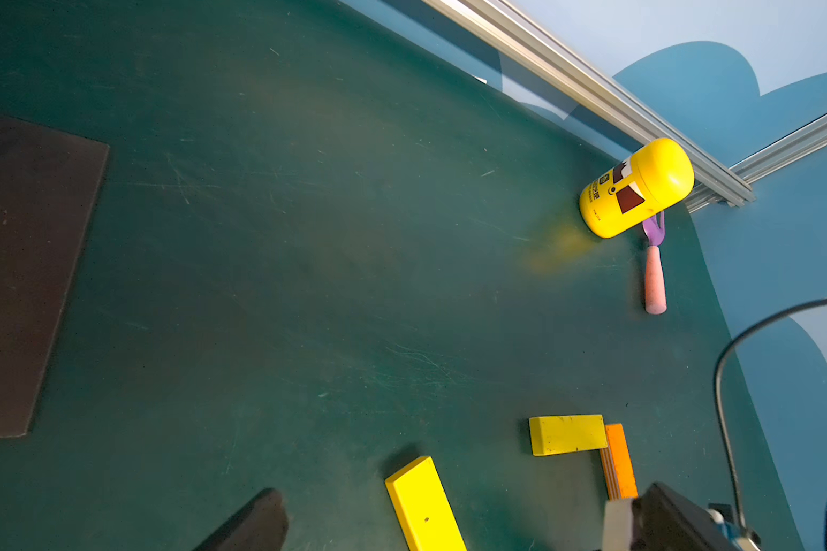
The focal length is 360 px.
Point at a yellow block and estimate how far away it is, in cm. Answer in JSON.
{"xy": [418, 499], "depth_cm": 22.0}
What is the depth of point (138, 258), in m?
0.187
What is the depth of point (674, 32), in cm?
40.6
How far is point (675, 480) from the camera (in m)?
0.399
